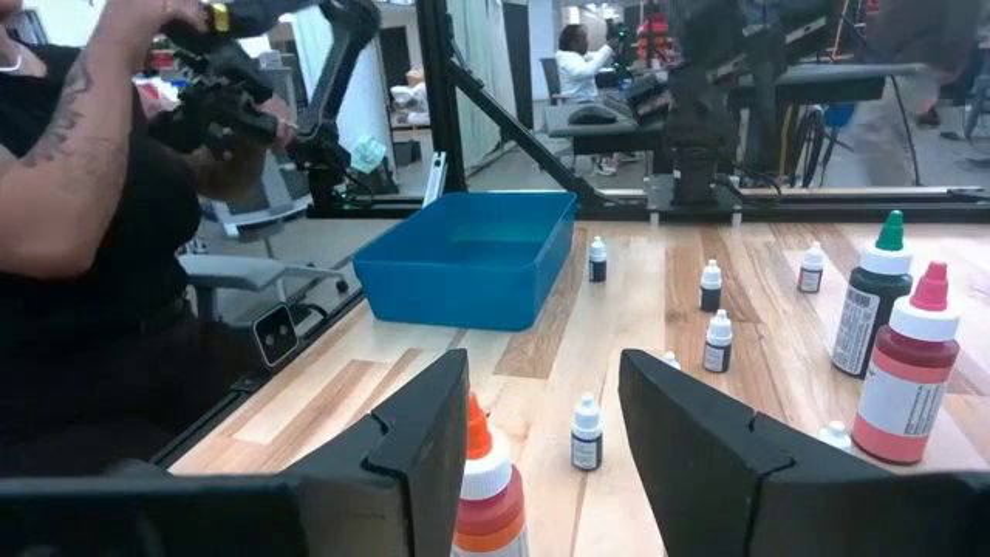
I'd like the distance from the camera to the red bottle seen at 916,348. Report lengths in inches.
10.4

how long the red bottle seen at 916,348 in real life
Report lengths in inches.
4.6

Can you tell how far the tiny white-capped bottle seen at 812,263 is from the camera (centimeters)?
48.7

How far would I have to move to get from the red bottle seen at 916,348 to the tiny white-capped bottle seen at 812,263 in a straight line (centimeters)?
24.5

